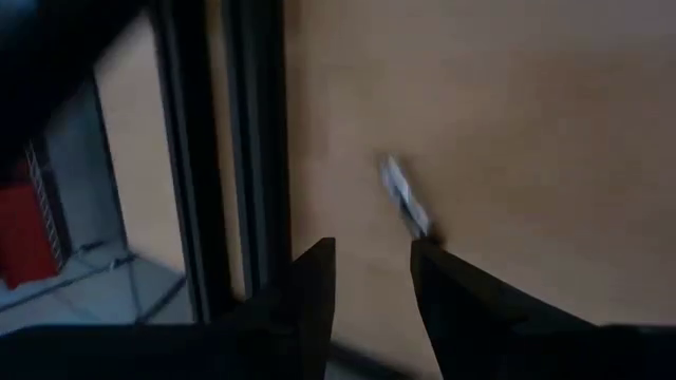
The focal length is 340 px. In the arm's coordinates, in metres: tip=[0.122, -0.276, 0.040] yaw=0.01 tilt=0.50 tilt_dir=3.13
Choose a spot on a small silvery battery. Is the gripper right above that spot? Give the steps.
Small silvery battery: at (407, 201)
Spot straight below the gripper: (418, 202)
Gap right in the image ≈ -0.006 m
Gap up in the image ≈ 0.000 m
Image right, in the arm's axes = (cos(yaw), sin(yaw)) = (cos(0.01), sin(0.01)) = (1.000, 0.010)
Image up, in the arm's axes = (-sin(yaw), cos(yaw)) = (-0.010, 1.000)
Move = gap right × image right + gap up × image up = -0.006 × (1.000, 0.010) + 0.000 × (-0.010, 1.000) = (-0.006, 0.000) m
Target = tip + move = (0.122, -0.276) + (-0.006, 0.000) = (0.116, -0.276) m
Length of the move = √((-0.006)² + 0.000²) = 0.006 m
Lined up (within 0.02 m)? 0.006 < 0.02, so yes
